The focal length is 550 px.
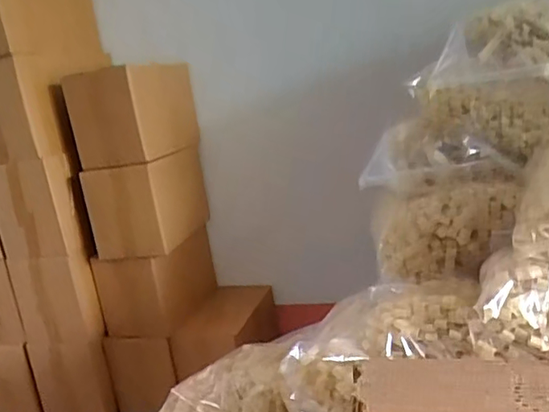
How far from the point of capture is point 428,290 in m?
1.000

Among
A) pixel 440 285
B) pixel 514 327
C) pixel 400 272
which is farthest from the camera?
pixel 400 272

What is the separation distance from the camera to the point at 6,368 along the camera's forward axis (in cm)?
156.0

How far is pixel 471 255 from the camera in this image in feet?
3.542

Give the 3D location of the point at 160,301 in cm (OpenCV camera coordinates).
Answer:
(-29.6, 24.7, 142.8)

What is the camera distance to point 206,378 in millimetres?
1073

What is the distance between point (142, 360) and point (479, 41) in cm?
114.8

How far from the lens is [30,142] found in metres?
1.377

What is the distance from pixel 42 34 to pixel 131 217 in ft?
1.744

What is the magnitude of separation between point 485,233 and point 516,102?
250mm

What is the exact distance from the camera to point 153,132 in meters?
1.436

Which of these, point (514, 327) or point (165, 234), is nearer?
point (514, 327)

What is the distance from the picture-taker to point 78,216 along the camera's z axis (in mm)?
1446

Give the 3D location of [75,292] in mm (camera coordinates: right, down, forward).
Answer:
(-530, 231, 1472)

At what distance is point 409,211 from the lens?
109.1 centimetres

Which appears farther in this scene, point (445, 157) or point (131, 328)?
point (131, 328)

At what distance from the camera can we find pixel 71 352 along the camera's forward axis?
1524mm

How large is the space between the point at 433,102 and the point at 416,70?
0.235 ft

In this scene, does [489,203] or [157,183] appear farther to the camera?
[157,183]

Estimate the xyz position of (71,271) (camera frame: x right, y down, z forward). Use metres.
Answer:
(-0.534, 0.173, 1.452)

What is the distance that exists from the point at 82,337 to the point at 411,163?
990 millimetres

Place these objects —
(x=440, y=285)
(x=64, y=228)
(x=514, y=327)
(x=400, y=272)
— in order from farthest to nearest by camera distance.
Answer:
(x=64, y=228), (x=400, y=272), (x=440, y=285), (x=514, y=327)

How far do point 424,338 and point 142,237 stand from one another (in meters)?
0.886
